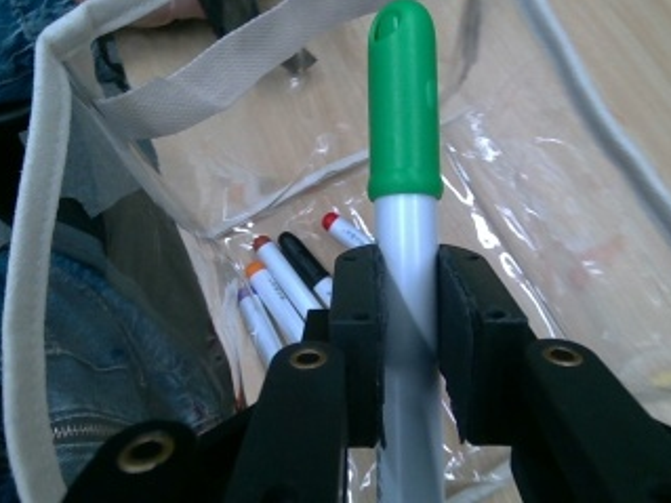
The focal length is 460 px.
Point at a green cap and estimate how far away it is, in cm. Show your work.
Pixel: (402, 108)
Edges: (369, 99), (436, 99)
Apparent span = 436 - 369 = 67 px
True span ~ 1.7 cm
Depth = focal length * true span / apparent span = 460 * 1.7 / 67 = 11.7 cm
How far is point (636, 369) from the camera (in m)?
0.308
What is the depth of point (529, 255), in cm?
33.3
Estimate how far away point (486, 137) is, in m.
0.362
